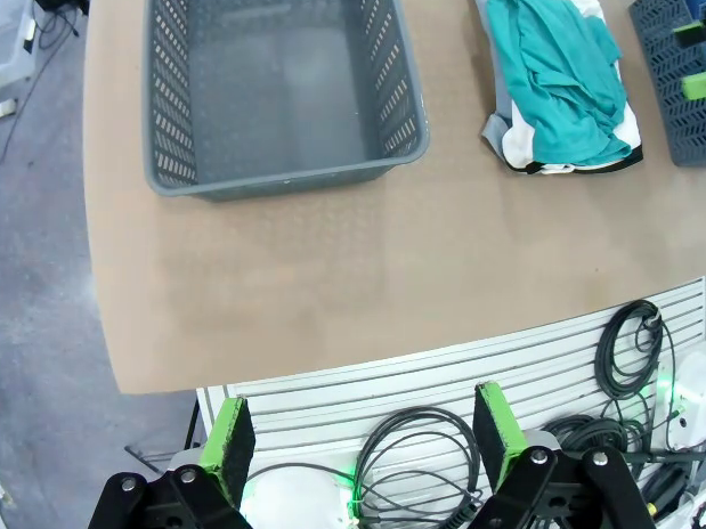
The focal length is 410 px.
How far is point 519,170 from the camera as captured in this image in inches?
17.00

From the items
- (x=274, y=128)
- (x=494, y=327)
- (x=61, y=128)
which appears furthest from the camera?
(x=61, y=128)

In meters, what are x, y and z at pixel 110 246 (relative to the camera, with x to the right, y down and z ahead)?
(-0.270, -0.020, 0.404)

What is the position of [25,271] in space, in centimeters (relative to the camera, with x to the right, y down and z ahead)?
(-122.2, 2.6, 119.6)

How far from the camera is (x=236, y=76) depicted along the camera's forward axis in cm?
41.1

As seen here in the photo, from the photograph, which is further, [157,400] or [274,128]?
[157,400]

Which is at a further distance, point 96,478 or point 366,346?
point 96,478

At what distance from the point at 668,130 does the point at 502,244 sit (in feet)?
1.18

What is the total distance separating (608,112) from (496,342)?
371 mm

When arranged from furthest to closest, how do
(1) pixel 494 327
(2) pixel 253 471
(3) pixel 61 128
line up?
(3) pixel 61 128 > (2) pixel 253 471 > (1) pixel 494 327

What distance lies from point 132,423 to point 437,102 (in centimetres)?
143.0

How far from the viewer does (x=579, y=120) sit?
379 millimetres

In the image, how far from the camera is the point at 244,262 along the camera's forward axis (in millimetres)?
421

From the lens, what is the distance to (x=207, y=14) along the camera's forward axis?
0.40 metres

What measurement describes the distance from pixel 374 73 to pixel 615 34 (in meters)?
0.41

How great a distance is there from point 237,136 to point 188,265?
146mm

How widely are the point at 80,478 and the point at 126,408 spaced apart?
445 mm

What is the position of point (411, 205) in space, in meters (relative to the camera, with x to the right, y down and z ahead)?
(0.063, -0.063, 0.438)

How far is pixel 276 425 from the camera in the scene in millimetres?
570

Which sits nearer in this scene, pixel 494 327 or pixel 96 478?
pixel 494 327

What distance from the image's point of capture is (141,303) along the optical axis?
410mm

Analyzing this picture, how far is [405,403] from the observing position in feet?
1.93

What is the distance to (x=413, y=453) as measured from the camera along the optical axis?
59.0 centimetres
